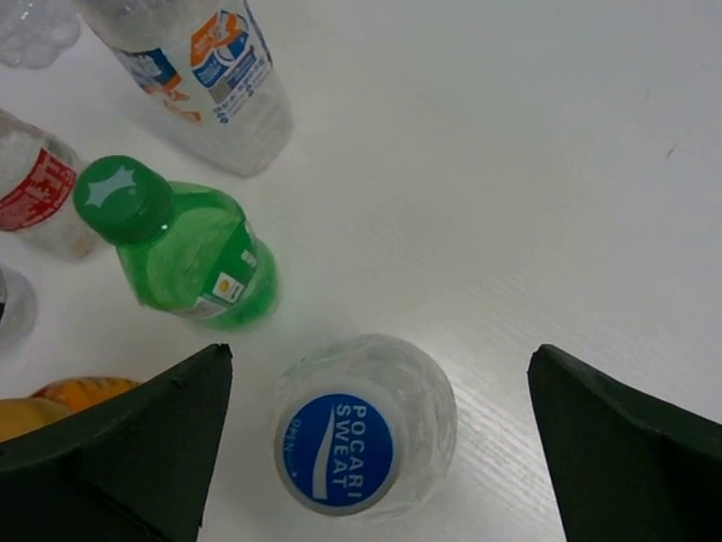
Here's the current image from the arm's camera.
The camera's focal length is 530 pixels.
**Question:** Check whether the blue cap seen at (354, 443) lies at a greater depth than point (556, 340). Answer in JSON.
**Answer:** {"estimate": false}

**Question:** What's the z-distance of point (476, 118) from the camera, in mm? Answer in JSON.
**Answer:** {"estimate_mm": 363}

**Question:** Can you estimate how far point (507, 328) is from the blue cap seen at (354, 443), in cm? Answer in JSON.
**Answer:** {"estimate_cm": 23}

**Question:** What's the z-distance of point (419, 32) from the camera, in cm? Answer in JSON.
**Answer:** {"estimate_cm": 38}

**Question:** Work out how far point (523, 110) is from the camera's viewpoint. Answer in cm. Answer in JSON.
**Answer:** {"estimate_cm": 36}

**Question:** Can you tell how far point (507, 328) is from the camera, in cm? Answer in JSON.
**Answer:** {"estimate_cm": 32}

